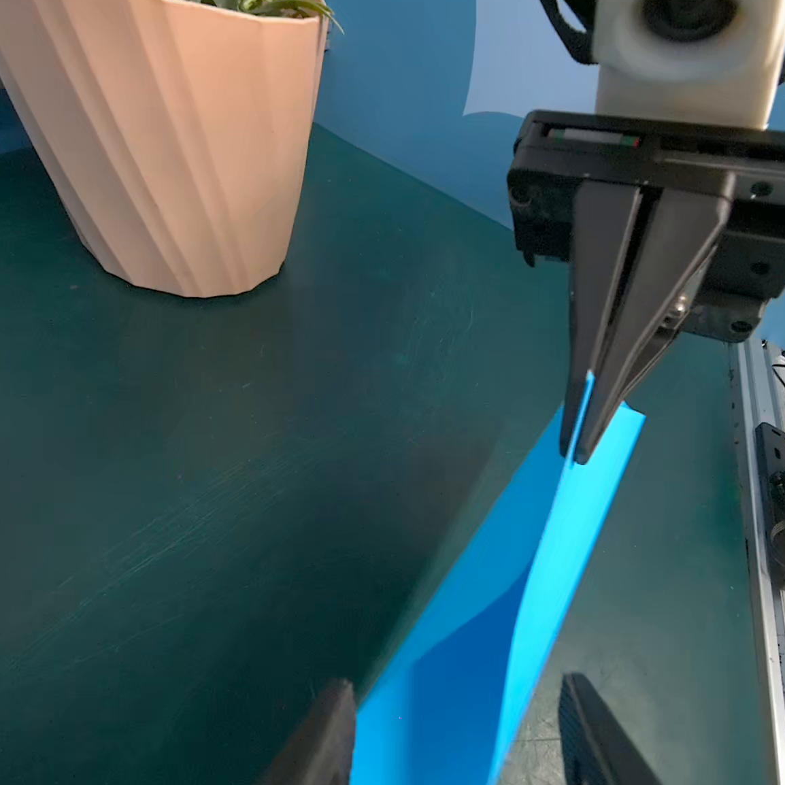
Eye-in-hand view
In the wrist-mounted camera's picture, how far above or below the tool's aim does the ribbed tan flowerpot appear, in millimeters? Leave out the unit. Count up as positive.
+120
